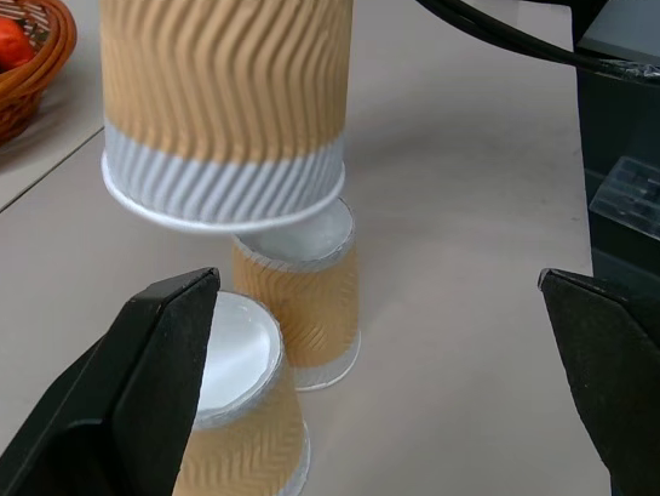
From where the picture was taken, the held cup at x=227, y=97 is about 120 mm away.
The depth of the point at x=210, y=34 is 111 mm.
The point at x=138, y=331 lies at roughly 71 mm from the camera.
From the viewpoint of this photo, the point at x=185, y=87 is 118 mm away.
Between the point at x=474, y=427 and the point at x=36, y=410, the more distant from the lens is the point at x=474, y=427.
